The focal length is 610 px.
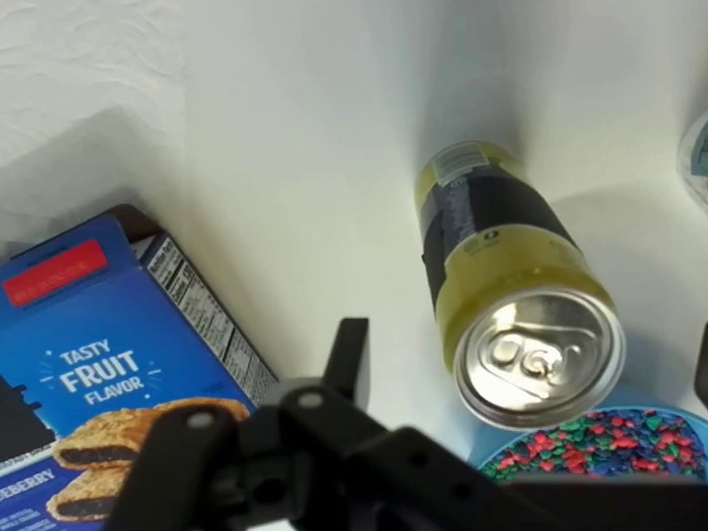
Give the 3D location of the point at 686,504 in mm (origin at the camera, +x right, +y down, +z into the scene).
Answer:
(49, 35, 85)

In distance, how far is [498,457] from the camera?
13.11 inches

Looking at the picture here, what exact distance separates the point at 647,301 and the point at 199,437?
30.7cm

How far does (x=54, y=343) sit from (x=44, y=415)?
1.80 inches

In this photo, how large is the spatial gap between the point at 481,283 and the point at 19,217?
0.242m

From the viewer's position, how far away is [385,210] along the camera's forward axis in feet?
1.035

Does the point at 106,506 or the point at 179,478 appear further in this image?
the point at 106,506

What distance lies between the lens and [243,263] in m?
0.331

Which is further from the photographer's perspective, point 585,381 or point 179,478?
point 585,381

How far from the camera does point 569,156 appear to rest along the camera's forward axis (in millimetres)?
301

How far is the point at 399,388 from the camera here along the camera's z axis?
1.218 ft

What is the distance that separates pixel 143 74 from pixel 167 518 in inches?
9.53

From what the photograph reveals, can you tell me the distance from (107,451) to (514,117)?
27.1 cm

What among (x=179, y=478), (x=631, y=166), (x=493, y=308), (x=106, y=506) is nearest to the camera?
(x=179, y=478)

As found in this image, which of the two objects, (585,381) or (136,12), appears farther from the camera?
(136,12)

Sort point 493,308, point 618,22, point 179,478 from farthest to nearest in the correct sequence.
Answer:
point 618,22 > point 493,308 > point 179,478

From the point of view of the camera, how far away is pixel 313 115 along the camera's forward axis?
294 millimetres

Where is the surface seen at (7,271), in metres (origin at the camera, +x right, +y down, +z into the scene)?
(-0.156, 0.003, 0.296)

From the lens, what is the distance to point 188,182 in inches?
12.18

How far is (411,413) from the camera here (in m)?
0.381

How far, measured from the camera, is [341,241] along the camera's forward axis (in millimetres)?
324

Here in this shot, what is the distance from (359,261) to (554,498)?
24.5cm

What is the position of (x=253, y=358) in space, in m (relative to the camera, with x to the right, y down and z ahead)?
(-0.055, 0.052, 0.347)
